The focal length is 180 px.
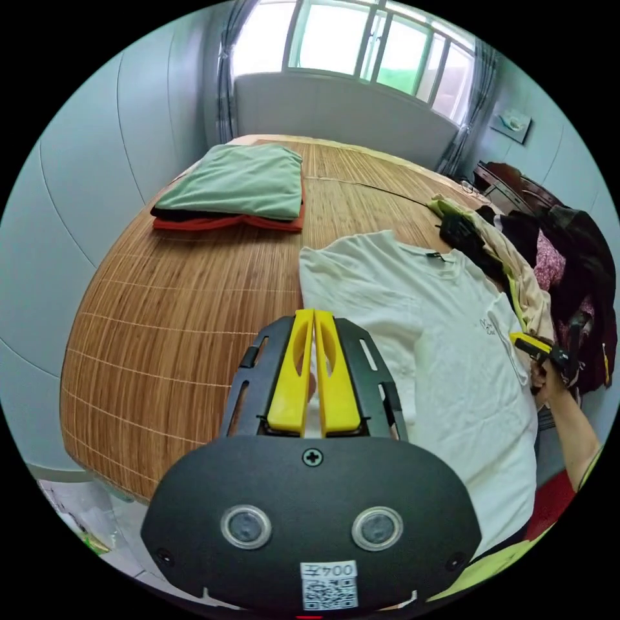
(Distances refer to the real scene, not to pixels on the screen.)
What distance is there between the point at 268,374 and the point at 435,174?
6.144ft

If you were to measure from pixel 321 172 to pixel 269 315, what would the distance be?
1.984 ft

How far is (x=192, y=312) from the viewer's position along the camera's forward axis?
242mm

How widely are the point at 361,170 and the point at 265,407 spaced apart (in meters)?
0.910

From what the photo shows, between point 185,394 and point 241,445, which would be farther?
point 185,394

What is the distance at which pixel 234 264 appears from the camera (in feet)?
0.972

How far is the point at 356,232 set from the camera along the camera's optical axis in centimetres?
38.1

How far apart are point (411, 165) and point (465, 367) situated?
1.520 meters

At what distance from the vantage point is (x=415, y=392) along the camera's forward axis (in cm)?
22.5

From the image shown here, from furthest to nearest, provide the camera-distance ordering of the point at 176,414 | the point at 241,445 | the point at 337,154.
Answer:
the point at 337,154, the point at 176,414, the point at 241,445

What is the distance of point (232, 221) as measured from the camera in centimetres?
33.1

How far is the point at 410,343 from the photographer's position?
26.1 centimetres

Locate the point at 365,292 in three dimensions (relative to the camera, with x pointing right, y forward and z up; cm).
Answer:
(8.8, 29.9, 4.1)

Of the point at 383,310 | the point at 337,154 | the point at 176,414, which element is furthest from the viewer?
the point at 337,154

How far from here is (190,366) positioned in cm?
20.6

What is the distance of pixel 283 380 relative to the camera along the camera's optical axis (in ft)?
0.252

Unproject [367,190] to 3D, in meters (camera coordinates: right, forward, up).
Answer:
(0.184, 0.517, 0.428)

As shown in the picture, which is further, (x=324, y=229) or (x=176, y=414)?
(x=324, y=229)

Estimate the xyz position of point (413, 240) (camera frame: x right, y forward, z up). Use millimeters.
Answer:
(263, 412, 199)

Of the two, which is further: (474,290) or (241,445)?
(474,290)

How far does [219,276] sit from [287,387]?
273mm

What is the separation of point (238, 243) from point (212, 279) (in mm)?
96

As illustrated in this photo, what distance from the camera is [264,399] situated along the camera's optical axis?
0.067 m
